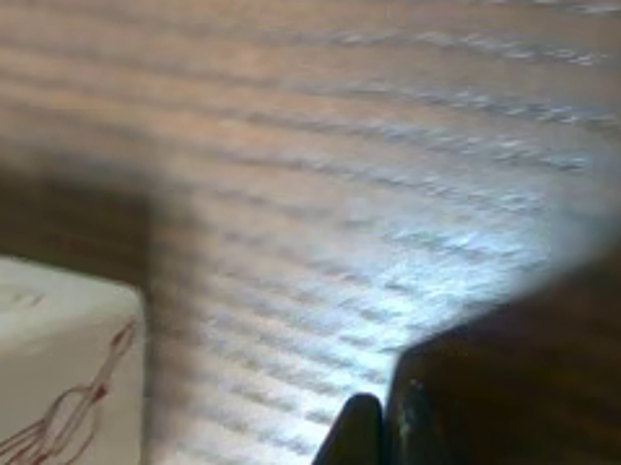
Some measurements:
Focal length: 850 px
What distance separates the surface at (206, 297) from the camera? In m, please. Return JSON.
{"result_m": 0.111}
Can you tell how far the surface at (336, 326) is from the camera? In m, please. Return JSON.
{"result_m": 0.102}
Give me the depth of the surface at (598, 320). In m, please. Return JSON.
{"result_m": 0.086}
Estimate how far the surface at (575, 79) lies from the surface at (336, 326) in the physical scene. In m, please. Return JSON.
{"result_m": 0.040}
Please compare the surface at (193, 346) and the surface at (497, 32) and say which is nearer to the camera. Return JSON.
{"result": "surface at (497, 32)"}
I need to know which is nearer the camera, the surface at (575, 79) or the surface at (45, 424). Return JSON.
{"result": "surface at (575, 79)"}
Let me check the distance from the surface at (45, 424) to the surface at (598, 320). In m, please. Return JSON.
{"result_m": 0.065}
